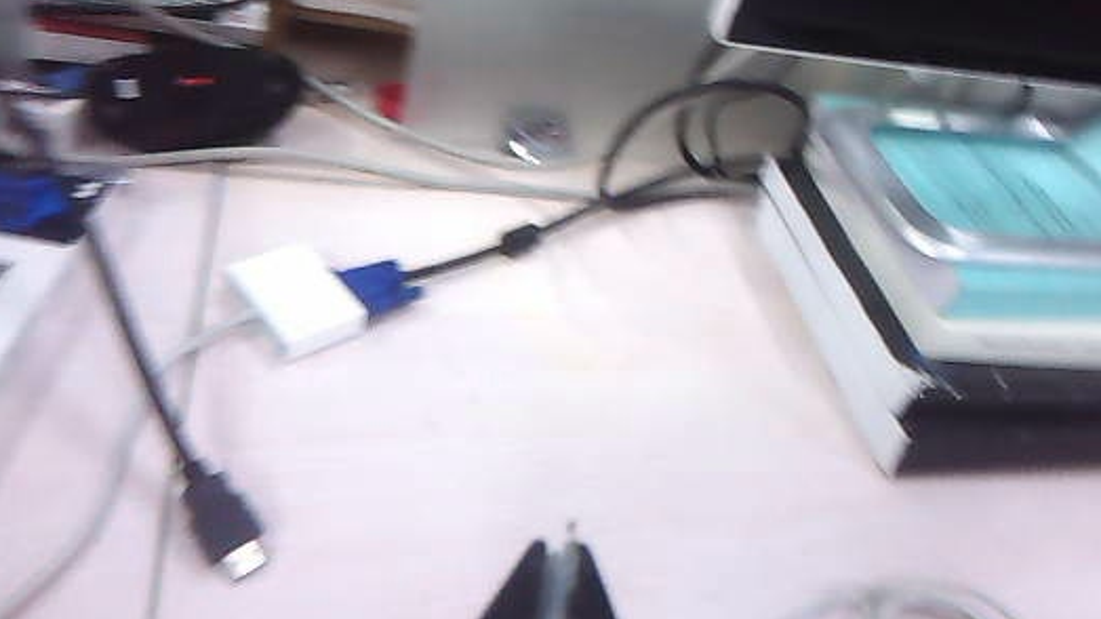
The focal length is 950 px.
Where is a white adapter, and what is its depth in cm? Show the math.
Location: (304, 302)
Opposite edges: (265, 321), (331, 272)
Apparent span = √((331 - 265)² + (321 - 272)²) = 82 px
Real span ≈ 4.0 cm
Depth = focal length × real span / apparent span = 950 × 4.0 / 82 = 46.3 cm
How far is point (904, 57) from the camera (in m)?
0.448
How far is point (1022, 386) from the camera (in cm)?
49.3
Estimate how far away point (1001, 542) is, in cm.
46.4
